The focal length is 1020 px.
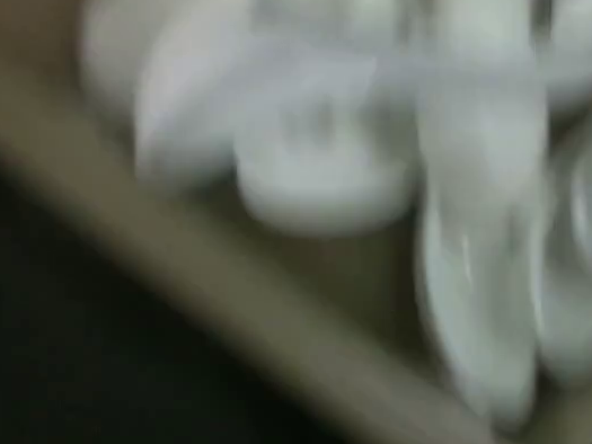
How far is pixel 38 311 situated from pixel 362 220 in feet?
0.31

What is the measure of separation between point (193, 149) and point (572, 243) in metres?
0.10

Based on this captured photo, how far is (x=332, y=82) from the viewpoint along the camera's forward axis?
0.27m

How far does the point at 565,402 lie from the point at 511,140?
7.1 cm

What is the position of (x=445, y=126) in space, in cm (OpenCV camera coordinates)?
(4.0, -2.6, 27.1)

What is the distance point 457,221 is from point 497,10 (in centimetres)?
6.0

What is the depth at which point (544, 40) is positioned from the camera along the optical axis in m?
0.28

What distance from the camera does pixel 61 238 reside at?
0.31 meters

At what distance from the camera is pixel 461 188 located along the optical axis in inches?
10.54

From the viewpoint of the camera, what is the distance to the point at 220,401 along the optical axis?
29.1 centimetres

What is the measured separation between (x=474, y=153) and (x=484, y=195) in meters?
0.01

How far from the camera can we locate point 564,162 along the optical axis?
10.64 inches

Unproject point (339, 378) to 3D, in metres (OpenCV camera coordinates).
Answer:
(0.008, 0.029, 0.190)

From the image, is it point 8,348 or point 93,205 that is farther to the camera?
point 8,348

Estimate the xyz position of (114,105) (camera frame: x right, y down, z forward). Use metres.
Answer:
(-0.048, -0.031, 0.284)

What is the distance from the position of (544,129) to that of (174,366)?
0.12 metres

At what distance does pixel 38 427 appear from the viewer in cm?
29.2

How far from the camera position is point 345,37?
0.27 meters

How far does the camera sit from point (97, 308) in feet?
0.99
